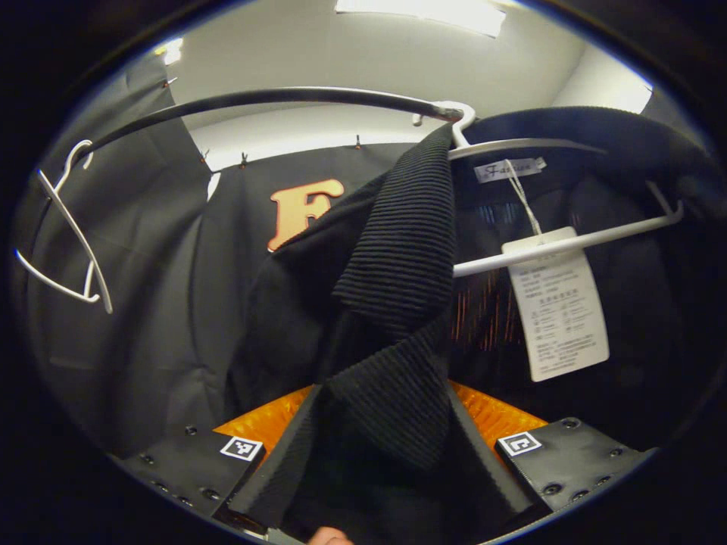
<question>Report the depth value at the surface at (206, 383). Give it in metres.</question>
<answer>The estimated depth of the surface at (206, 383) from the camera is 0.592 metres.</answer>
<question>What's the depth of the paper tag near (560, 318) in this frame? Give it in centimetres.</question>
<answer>The paper tag near (560, 318) is at a depth of 9.6 centimetres.</answer>
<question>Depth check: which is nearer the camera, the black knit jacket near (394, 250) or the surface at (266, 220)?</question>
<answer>In the comparison between the black knit jacket near (394, 250) and the surface at (266, 220), the closer to the camera is the black knit jacket near (394, 250).</answer>
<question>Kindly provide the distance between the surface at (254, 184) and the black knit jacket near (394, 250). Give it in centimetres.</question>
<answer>The black knit jacket near (394, 250) lies at a distance from the surface at (254, 184) of about 105.7 centimetres.</answer>
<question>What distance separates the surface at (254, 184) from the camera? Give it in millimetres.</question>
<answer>Along the camera's viewing axis, the surface at (254, 184) is 932 millimetres out.</answer>
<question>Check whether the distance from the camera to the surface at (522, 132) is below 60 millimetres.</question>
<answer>No</answer>
